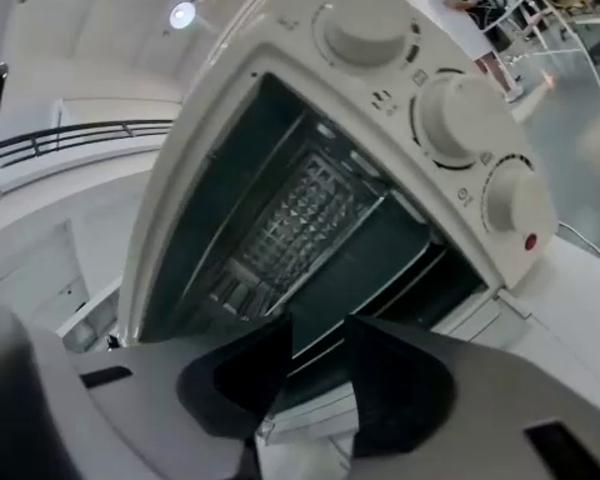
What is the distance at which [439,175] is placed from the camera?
3.03 inches

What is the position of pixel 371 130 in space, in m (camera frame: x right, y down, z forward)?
(0.034, -0.052, 0.077)

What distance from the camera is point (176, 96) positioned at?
3.446 metres

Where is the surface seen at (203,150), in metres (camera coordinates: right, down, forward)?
(-0.057, -0.050, 0.097)

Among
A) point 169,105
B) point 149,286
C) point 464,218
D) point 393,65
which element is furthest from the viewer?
point 169,105

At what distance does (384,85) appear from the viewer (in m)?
0.065

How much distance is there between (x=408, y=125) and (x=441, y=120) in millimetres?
16

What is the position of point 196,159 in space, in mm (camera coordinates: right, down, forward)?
(-61, -46, 99)

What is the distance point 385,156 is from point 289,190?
0.914 ft

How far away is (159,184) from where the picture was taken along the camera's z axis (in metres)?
0.101

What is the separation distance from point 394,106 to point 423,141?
22 mm

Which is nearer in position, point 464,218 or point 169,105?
point 464,218

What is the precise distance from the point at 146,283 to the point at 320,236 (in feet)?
0.960

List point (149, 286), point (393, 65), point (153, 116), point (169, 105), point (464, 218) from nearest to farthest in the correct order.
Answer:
1. point (393, 65)
2. point (464, 218)
3. point (149, 286)
4. point (153, 116)
5. point (169, 105)

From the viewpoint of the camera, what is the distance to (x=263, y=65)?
0.073 m

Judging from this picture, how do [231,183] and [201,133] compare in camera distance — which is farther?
[231,183]

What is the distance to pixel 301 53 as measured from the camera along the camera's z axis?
0.065 meters

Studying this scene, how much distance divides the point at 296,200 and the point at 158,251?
0.263 m

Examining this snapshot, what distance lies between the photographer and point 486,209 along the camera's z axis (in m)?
0.077

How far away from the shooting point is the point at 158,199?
10.5cm

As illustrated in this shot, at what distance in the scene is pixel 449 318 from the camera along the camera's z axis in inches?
4.96

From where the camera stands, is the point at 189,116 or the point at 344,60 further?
the point at 189,116
